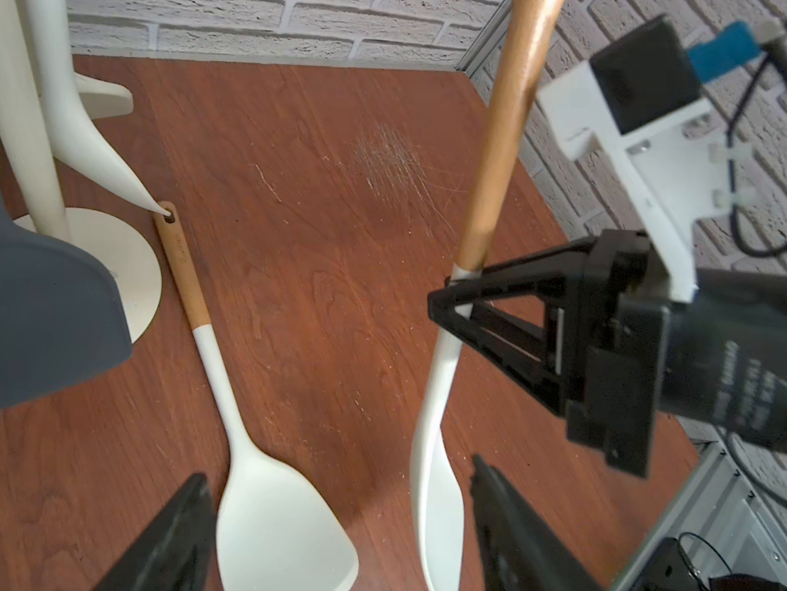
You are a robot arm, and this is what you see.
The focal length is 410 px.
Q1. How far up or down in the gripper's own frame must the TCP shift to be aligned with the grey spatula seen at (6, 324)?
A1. Down by 29 mm

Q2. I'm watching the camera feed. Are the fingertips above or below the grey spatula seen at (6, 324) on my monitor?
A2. Below

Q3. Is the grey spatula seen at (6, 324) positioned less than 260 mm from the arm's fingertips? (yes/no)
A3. Yes

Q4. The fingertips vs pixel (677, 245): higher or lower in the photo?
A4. Lower

